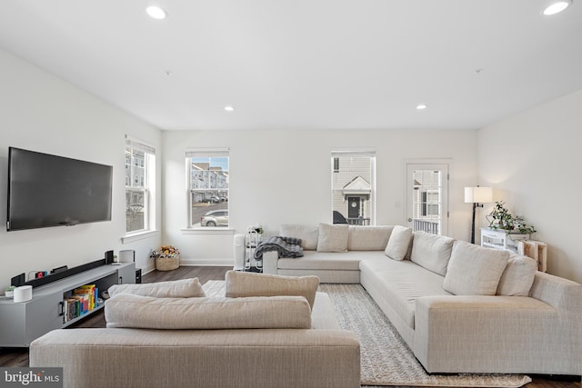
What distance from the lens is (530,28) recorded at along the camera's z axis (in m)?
2.17

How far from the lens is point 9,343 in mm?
2346

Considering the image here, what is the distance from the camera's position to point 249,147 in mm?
5434

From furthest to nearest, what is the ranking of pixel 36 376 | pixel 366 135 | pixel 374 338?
1. pixel 366 135
2. pixel 374 338
3. pixel 36 376

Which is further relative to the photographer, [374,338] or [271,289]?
[374,338]

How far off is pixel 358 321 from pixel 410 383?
3.21ft

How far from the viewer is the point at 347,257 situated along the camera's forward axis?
4293 millimetres

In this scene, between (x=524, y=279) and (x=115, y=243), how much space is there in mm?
4681

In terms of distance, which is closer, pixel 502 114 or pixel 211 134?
pixel 502 114

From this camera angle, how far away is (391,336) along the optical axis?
2.61 metres

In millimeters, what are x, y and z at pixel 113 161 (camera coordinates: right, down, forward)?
(-2505, -461, 4020)

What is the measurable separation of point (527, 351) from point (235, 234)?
4220 mm

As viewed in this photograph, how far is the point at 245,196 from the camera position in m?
5.43

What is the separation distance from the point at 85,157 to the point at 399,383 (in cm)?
403

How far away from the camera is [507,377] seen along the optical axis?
6.62 ft

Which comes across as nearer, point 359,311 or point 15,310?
point 15,310

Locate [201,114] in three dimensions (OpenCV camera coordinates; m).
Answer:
(-1.38, -1.23, 4.39)

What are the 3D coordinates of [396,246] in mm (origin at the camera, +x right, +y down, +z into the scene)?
(1503, 748, 4047)

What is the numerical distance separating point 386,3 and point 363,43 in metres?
0.48

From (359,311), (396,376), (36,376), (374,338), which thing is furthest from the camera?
(359,311)

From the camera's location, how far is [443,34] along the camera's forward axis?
7.40 feet

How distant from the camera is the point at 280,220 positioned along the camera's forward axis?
541 cm

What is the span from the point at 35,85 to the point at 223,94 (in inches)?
73.1
